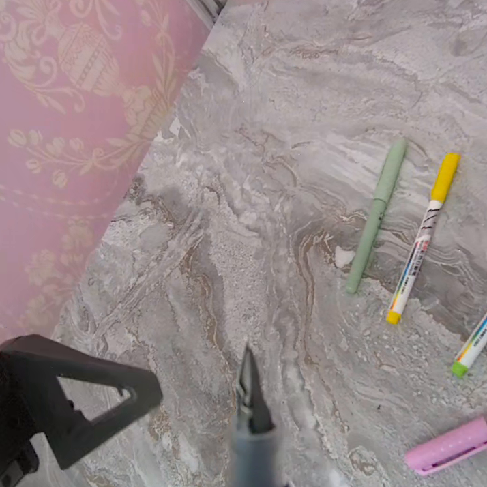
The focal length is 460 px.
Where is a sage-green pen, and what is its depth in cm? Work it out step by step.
Pixel: (394, 158)
Edges: (351, 293), (400, 138)
Size in the image = √((400 - 351)² + (293 - 138)²) = 163 px
True size ≈ 13.8 cm
Distance from the camera = focal length × true size / size in the image = 460 × 13.8 / 163 = 38.9 cm
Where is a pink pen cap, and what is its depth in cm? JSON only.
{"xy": [467, 440], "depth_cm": 29.1}
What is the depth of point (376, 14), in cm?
51.0
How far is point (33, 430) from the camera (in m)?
0.237
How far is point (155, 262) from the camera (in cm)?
56.3
